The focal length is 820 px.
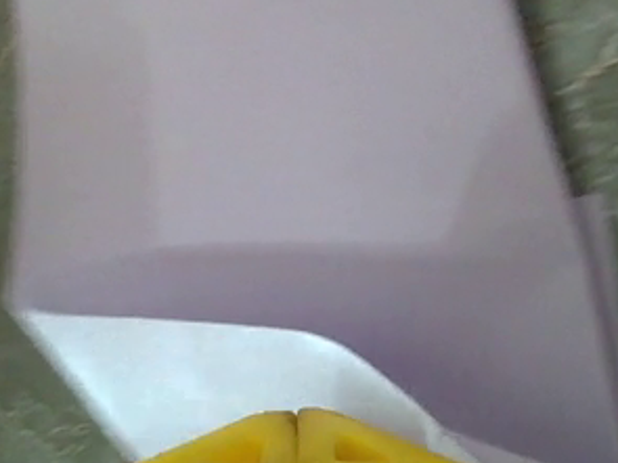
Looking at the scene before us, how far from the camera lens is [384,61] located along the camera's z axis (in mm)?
118

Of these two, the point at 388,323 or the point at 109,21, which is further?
the point at 109,21

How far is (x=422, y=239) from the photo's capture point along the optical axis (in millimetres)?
114

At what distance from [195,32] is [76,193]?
0.047 meters

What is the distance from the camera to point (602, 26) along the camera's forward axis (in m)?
0.098

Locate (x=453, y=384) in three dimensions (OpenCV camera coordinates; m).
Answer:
(0.019, 0.020, 0.112)

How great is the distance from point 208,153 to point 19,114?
65 mm

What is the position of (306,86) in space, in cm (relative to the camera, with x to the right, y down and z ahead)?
(0.0, -2.3, 12.8)

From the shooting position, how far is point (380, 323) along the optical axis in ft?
0.394

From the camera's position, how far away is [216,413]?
129 mm

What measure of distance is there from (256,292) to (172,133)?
3.5 centimetres

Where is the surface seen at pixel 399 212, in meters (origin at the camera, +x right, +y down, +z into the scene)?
(0.013, -0.003, 0.117)

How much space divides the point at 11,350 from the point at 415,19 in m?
0.124

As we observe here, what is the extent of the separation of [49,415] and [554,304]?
0.117m

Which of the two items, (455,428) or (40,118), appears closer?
(455,428)

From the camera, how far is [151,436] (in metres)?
0.146

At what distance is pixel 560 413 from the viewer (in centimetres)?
10.1

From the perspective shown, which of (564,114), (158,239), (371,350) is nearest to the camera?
(564,114)

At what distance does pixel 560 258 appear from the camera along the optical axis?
0.101 m

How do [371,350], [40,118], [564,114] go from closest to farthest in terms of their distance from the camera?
1. [564,114]
2. [371,350]
3. [40,118]

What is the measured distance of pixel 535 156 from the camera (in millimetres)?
103

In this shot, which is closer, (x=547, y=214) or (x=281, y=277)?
(x=547, y=214)
